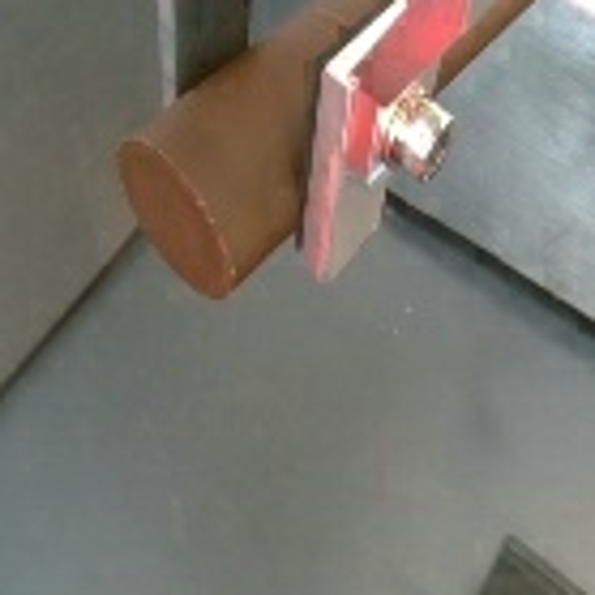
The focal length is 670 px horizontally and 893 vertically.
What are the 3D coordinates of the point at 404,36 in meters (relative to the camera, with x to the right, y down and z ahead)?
(0.018, -0.033, 0.115)

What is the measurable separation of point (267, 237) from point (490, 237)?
0.807 ft

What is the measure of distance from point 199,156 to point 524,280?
272 mm

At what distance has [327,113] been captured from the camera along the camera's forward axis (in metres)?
0.120

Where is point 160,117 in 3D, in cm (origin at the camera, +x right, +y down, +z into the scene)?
(-2.8, -2.8, 13.6)

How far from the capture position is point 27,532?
10.67 inches

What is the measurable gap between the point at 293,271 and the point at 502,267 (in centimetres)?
11.1

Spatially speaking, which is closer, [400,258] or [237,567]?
[237,567]

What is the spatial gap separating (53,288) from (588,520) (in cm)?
25.4

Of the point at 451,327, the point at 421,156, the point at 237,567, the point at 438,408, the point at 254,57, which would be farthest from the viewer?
the point at 451,327

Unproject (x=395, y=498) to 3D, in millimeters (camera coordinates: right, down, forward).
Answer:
(42, 66, 299)

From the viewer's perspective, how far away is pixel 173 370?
12.45 inches

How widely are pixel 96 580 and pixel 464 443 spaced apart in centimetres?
17.0

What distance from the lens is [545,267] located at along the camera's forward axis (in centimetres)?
35.1

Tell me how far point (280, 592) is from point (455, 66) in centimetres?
17.2

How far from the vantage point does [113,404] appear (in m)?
0.304

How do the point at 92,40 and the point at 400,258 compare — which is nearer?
the point at 92,40

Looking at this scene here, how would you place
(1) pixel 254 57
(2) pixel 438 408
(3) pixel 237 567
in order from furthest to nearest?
1. (2) pixel 438 408
2. (3) pixel 237 567
3. (1) pixel 254 57

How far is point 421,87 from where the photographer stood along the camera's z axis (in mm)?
119

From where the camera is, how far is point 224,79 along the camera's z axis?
0.467ft

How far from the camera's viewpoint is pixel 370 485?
300mm

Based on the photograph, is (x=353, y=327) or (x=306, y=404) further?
(x=353, y=327)

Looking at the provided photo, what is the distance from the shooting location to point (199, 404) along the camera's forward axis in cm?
30.9
